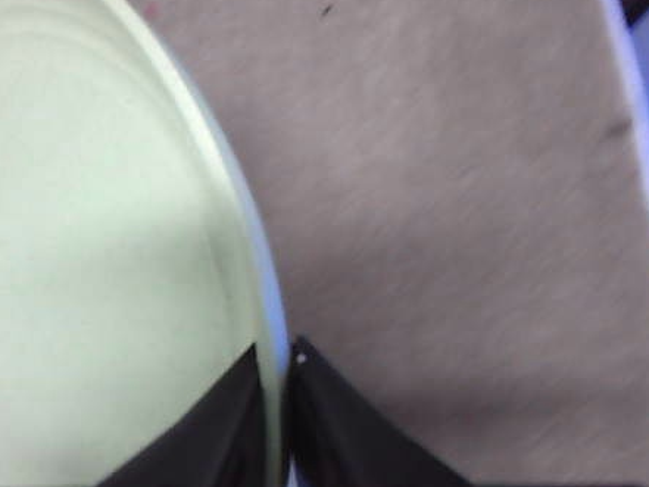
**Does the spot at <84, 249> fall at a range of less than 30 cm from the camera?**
yep

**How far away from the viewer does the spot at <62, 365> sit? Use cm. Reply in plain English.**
From the lens, the spot at <62, 365> is about 17.1 cm away.

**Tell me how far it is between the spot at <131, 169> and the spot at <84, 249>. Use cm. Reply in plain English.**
The Euclidean distance from the spot at <131, 169> to the spot at <84, 249> measures 2.7 cm.

